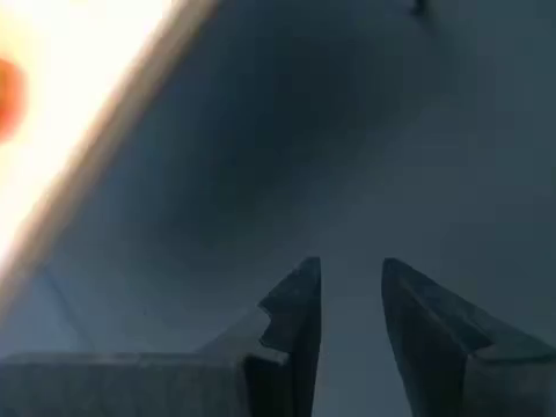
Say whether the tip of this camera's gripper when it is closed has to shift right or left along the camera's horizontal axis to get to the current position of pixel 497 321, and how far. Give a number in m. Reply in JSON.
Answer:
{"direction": "right", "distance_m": 0.019}

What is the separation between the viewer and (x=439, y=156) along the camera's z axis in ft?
0.746

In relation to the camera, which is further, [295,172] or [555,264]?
[295,172]

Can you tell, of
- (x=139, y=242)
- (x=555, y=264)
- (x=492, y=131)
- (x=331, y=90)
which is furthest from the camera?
(x=139, y=242)

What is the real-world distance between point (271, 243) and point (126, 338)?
16.7 cm

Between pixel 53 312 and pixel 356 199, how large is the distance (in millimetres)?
321

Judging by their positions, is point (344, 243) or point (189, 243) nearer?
point (344, 243)

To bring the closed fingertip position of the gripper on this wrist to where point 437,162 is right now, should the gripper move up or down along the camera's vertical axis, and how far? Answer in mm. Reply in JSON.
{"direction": "up", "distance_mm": 49}

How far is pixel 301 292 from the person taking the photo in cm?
8.0

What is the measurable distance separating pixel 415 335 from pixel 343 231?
181 mm

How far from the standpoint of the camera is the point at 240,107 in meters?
0.302

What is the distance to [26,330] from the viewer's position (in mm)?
402

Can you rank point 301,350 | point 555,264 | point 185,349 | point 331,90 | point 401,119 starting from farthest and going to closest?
point 185,349 → point 331,90 → point 401,119 → point 555,264 → point 301,350

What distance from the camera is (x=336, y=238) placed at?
0.256 meters

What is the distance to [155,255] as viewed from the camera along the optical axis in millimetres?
332

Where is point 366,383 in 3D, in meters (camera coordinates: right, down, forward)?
(0.058, 0.114, 0.237)

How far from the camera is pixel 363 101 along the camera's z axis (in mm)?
254

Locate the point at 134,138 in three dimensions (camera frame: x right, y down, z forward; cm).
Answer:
(-12.8, -6.3, 35.3)

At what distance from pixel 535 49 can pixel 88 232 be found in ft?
1.267

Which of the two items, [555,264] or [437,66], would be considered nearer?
[555,264]

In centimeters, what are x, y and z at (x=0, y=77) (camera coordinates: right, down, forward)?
(-11.9, -5.7, 17.3)

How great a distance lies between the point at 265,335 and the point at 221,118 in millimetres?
267

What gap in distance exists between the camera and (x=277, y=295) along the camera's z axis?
0.260 ft

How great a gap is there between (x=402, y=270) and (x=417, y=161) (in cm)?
16.0

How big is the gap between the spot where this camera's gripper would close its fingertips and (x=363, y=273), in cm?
14.4

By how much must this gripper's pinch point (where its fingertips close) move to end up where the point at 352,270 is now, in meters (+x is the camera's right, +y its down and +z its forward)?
(0.030, 0.021, 0.141)

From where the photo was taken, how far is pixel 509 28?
21.2 centimetres
